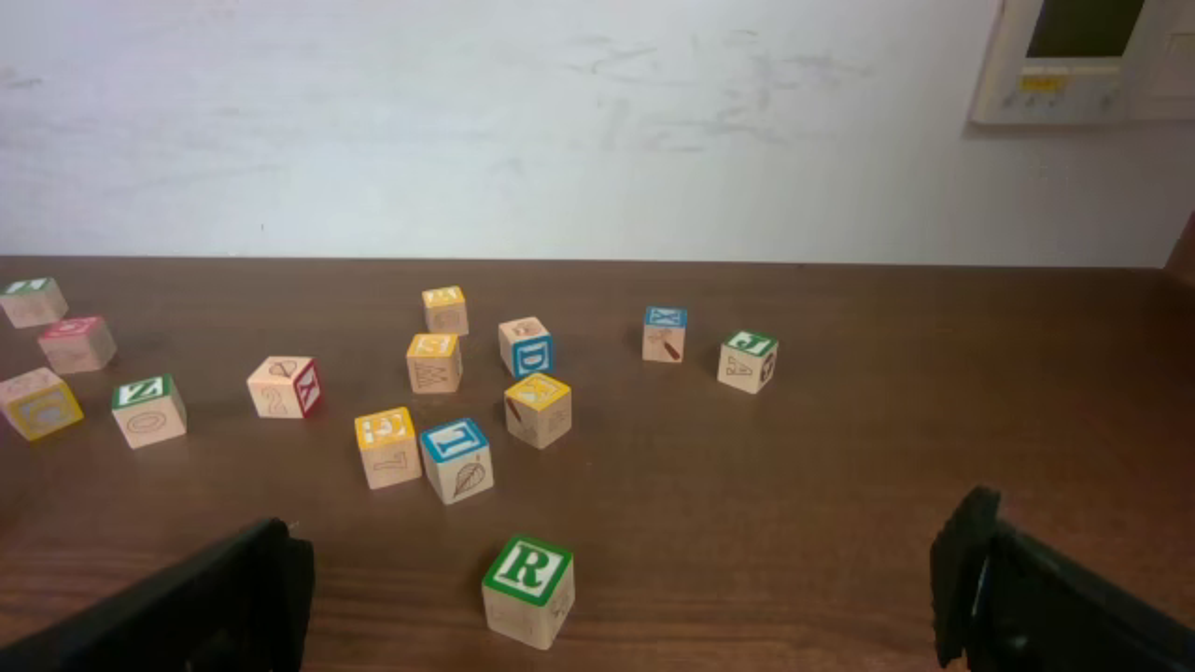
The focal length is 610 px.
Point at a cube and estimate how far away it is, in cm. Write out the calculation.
Position in the image: (536, 400)
Edge pixels: (537, 374), (537, 447)
Size in the image = 447 − 374 = 73 px
Physical size ≈ 4.5 cm
Distance from the camera = focal length × physical size ÷ size in the image = 610 × 4.5 ÷ 73 = 37.6 cm
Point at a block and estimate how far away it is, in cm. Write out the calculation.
Position in the image: (529, 587)
Edge pixels: (510, 637), (547, 544)
Size in the image = √((547 − 510)² + (637 − 544)²) = 100 px
Physical size ≈ 4.2 cm
Distance from the camera = focal length × physical size ÷ size in the image = 610 × 4.2 ÷ 100 = 25.6 cm
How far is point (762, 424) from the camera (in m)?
0.39
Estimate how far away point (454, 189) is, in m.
0.59
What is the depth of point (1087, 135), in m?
0.56
